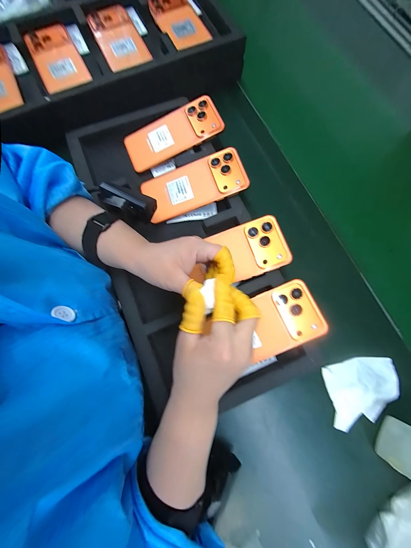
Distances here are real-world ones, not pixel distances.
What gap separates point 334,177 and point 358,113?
0.21m

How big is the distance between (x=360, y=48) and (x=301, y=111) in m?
0.23

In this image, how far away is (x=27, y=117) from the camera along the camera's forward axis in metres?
0.33

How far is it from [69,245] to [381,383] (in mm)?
449

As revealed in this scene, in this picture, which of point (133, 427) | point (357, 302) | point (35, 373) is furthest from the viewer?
point (357, 302)

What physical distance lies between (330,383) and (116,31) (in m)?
0.68

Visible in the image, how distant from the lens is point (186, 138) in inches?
13.62

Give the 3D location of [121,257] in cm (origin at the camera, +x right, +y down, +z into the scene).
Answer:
(-9.7, -1.9, 24.2)

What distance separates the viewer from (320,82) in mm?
648

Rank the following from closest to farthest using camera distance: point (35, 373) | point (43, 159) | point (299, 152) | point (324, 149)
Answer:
point (35, 373) < point (43, 159) < point (324, 149) < point (299, 152)

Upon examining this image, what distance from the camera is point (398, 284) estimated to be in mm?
670

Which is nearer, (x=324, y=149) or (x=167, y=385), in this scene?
(x=167, y=385)

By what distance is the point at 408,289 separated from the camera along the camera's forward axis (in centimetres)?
64.9

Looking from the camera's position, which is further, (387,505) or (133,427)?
(387,505)

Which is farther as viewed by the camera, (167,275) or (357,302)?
(357,302)

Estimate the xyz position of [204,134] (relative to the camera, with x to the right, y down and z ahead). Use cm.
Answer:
(-0.2, -22.8, 34.1)

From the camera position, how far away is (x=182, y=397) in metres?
0.19

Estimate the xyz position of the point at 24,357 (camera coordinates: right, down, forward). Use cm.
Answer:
(-14.7, 6.8, 17.0)

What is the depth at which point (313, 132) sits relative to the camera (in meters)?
0.76

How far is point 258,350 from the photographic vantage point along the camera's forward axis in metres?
0.27

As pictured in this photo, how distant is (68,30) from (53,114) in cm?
19.1

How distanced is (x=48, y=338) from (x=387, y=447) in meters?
0.40

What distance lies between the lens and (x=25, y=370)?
0.544 ft
